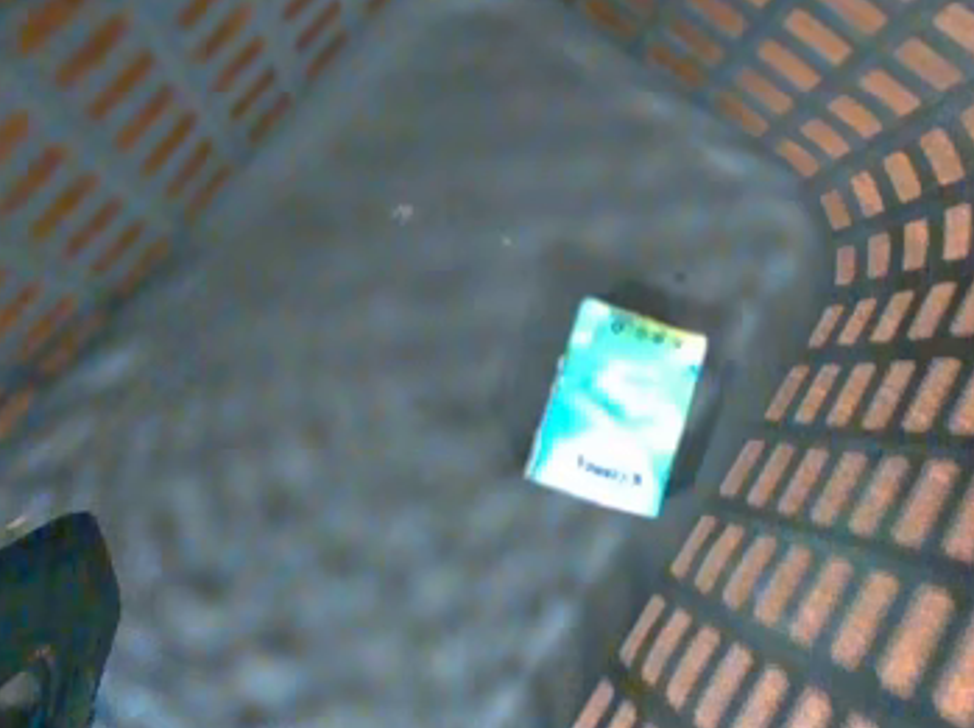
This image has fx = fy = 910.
the green packet length estimate = 7.4 cm
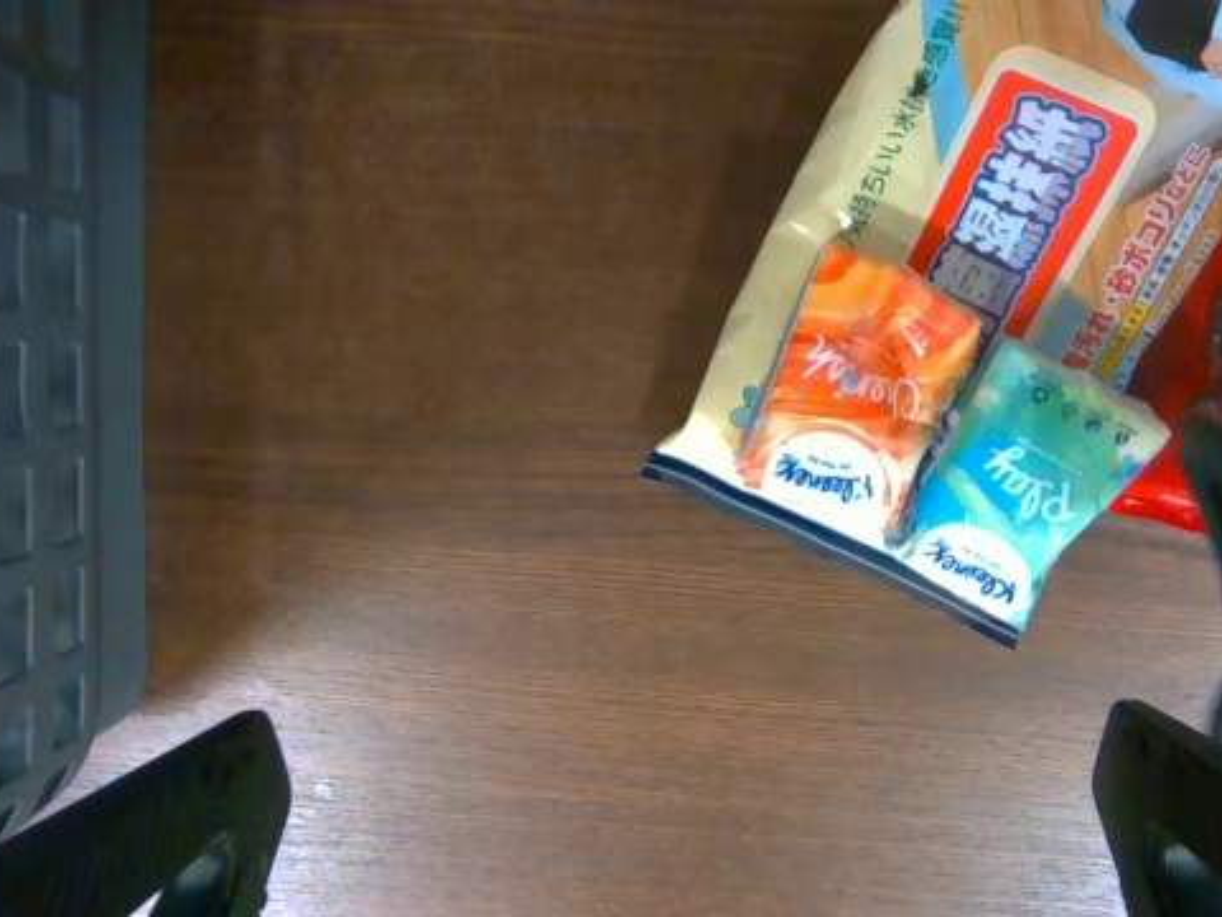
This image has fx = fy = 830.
the orange sachet length estimate = 7.4 cm
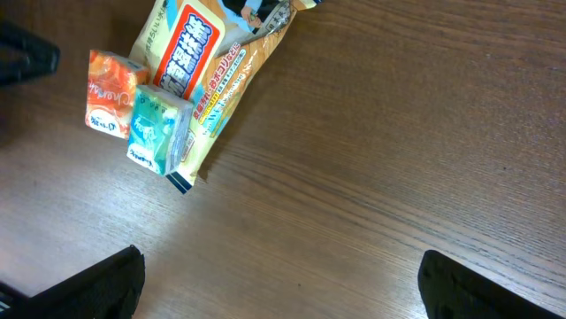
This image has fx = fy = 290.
the teal packet length estimate = 7.5 cm
